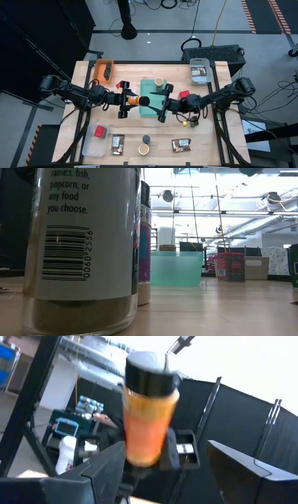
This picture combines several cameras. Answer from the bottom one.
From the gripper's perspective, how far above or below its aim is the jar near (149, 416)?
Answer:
0.009 m up.
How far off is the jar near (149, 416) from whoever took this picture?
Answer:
0.143 m.
